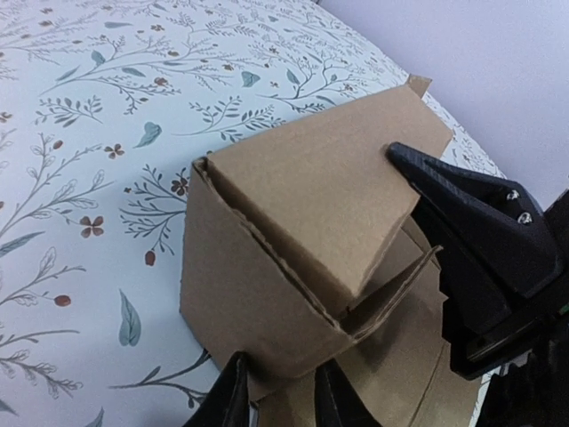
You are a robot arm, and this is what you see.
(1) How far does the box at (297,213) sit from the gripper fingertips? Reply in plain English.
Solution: The separation between the fingertips and the box at (297,213) measures 0.055 m.
